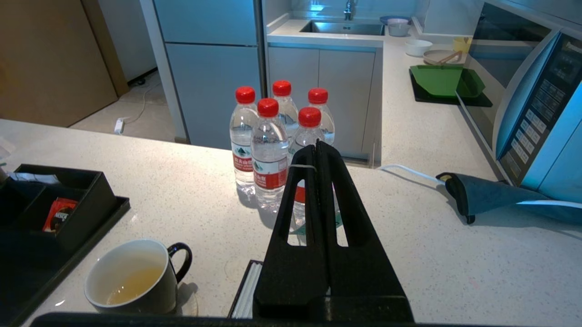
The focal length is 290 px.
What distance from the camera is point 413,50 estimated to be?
4.007 feet

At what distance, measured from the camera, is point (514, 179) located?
50.2 cm

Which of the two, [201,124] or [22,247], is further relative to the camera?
[201,124]

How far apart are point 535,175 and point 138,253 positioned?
0.60 metres

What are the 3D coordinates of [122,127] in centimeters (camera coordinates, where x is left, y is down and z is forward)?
(140.3, -31.6, 241.2)

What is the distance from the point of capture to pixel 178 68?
175.9cm

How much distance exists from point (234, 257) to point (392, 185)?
329 mm

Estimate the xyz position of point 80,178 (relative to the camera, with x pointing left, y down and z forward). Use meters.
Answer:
(0.360, 0.022, 0.496)

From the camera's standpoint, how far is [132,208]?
0.55m

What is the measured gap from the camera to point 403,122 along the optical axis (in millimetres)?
784

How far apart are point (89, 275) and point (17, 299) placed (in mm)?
180

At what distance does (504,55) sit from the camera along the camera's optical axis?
22.68 inches

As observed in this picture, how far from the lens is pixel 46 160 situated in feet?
2.24

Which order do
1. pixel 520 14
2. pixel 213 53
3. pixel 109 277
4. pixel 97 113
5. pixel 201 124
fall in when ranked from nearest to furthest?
pixel 109 277
pixel 520 14
pixel 213 53
pixel 201 124
pixel 97 113

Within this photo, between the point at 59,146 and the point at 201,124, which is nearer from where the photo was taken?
the point at 59,146

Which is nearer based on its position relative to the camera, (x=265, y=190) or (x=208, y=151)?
(x=265, y=190)

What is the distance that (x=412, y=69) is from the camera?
103.1 cm

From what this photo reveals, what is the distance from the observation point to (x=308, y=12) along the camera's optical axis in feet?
6.26

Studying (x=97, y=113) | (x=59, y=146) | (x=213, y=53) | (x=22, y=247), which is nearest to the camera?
(x=22, y=247)

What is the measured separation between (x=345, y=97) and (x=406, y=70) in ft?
1.96

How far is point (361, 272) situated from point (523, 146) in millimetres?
562

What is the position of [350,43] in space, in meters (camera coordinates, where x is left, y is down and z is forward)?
(-0.304, -0.631, 1.496)

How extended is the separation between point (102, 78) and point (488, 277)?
3.24 meters
